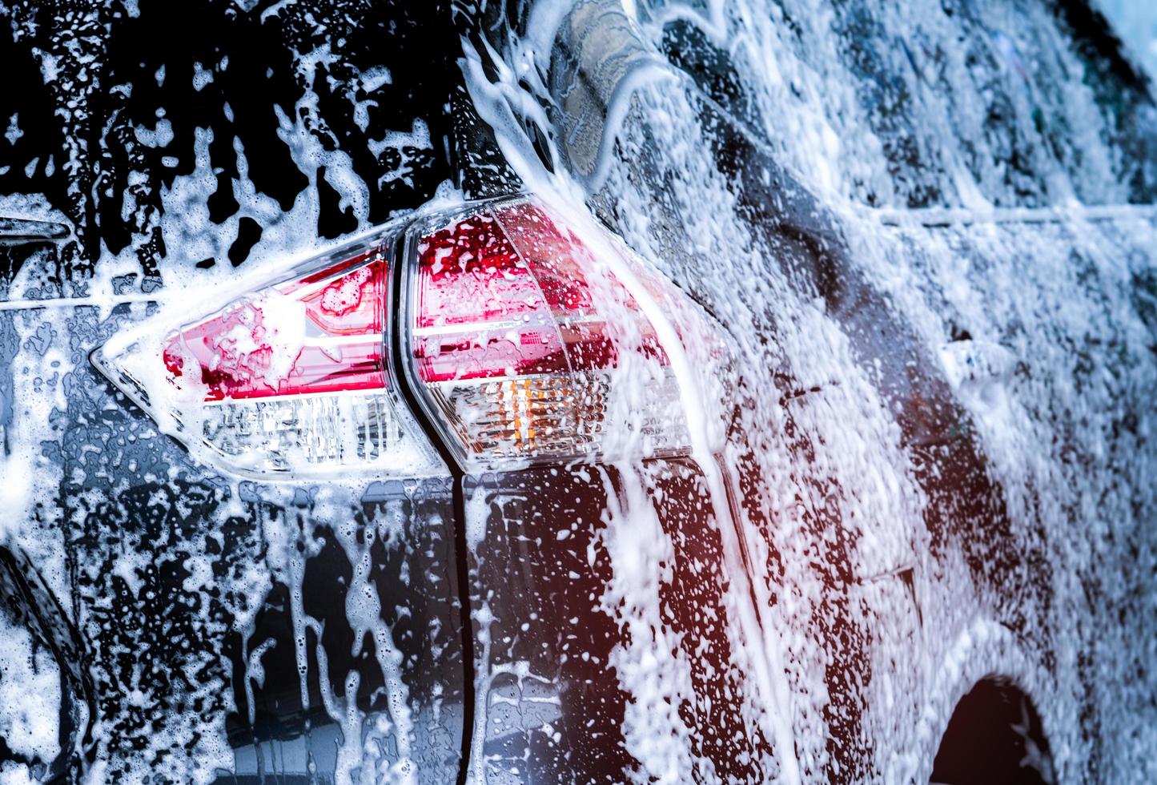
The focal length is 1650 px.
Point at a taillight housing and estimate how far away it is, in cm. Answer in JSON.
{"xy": [458, 342], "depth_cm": 131.6}
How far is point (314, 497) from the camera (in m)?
1.321
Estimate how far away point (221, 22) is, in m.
1.400
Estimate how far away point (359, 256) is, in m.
1.346
